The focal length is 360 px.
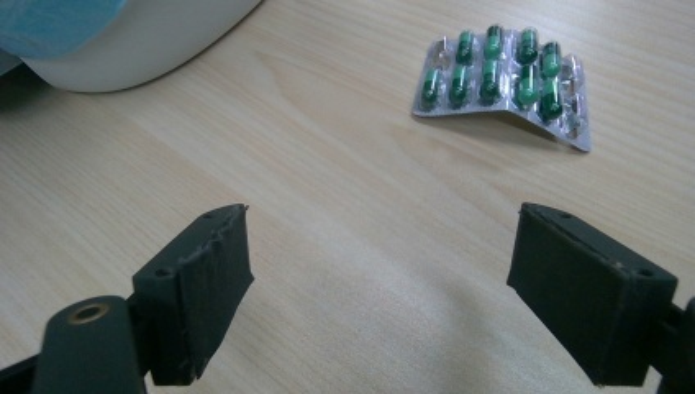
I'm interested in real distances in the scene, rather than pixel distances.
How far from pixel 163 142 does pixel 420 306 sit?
5.09 inches

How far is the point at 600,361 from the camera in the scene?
0.219 feet

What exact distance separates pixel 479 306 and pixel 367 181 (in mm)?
63

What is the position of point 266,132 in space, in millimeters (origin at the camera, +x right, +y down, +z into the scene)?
(-36, -29, 161)

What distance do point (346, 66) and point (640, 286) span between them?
155mm

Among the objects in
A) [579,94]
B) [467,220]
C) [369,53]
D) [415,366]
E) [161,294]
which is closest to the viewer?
[161,294]

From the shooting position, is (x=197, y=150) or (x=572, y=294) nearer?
(x=572, y=294)

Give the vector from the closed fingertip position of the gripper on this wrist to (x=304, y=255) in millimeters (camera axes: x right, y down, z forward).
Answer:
(-25, 15, 21)

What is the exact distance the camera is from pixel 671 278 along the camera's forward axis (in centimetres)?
6.1

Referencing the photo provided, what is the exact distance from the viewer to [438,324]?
0.12 meters

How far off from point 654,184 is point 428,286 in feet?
0.36

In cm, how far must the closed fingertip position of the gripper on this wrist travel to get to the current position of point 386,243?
2.6

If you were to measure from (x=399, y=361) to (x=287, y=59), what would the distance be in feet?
0.49

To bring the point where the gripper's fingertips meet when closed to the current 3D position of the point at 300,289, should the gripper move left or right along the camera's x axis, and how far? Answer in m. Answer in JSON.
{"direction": "left", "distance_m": 0.025}

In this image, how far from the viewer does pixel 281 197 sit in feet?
0.47

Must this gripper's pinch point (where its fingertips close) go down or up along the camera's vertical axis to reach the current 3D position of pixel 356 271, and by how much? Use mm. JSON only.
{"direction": "down", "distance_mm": 21}

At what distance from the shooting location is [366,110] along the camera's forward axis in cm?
16.8

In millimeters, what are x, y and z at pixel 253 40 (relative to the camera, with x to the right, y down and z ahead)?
(-51, -85, 193)

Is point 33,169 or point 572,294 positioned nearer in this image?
point 572,294

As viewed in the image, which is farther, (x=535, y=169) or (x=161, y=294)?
(x=535, y=169)

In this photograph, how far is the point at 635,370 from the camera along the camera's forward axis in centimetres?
6.6

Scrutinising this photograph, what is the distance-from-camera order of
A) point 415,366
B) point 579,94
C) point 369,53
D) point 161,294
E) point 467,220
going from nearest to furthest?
1. point 161,294
2. point 415,366
3. point 467,220
4. point 579,94
5. point 369,53

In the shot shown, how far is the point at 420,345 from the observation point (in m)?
0.12

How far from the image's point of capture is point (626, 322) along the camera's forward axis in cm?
6.3

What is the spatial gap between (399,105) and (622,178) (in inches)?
3.94

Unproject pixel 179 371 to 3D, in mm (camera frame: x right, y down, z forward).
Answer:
(-31, 32, 65)

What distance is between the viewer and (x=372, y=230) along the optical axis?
0.452 feet
